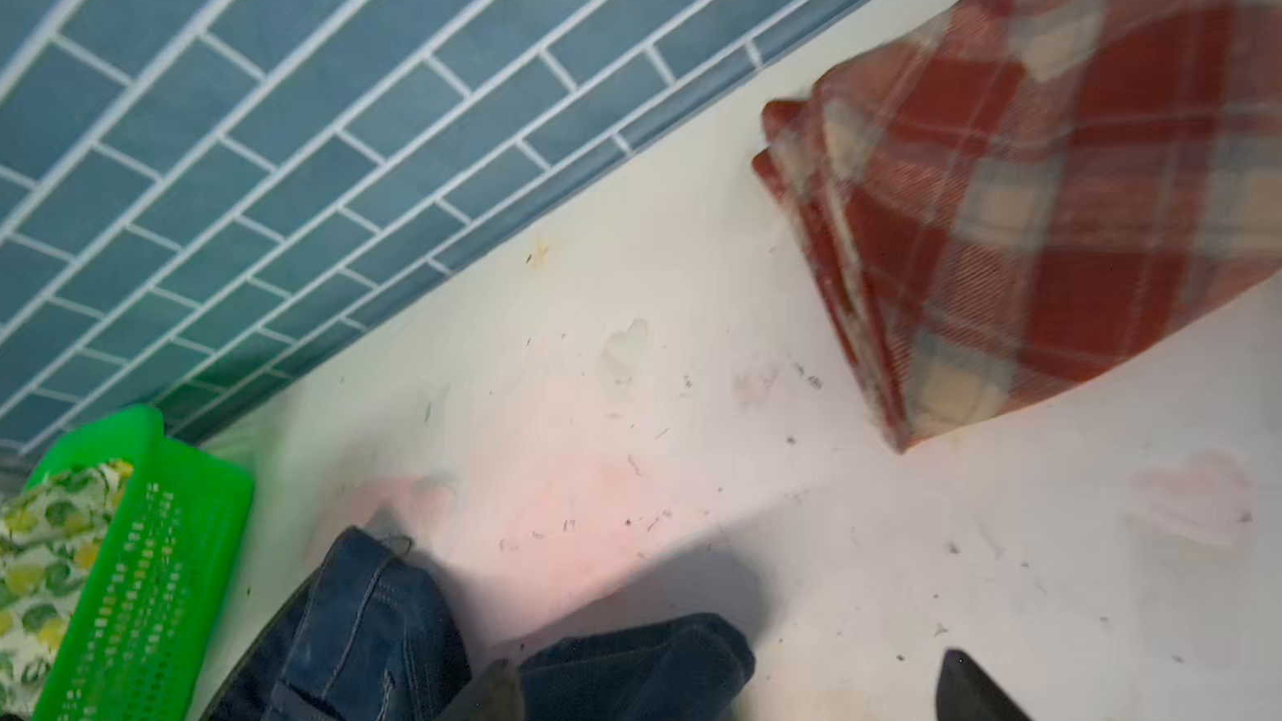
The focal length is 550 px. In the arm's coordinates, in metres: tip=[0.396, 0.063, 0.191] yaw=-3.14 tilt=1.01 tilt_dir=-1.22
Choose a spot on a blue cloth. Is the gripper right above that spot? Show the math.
Blue cloth: at (353, 668)
Going straight down, the gripper lands at: (914, 665)
Gap right in the picture: about -0.334 m
Gap up in the picture: about -0.002 m
Picture right, in the arm's axes = (cos(yaw), sin(yaw)) = (cos(-3.14), sin(-3.14)) = (-1.000, -0.002)
Picture up, in the arm's axes = (-sin(yaw), cos(yaw)) = (0.002, -1.000)
Move = gap right * picture right + gap up * picture up = -0.334 * (-1.000, -0.002) + (-0.002) * (0.002, -1.000) = (0.334, 0.003) m
Goal = tip + move = (0.396, 0.063) + (0.334, 0.003) = (0.730, 0.066) m
Length of the move = sqrt(0.334^2 + 0.003^2) = 0.334 m
Lined up (within 0.02 m)? 0.334 >= 0.02, so no
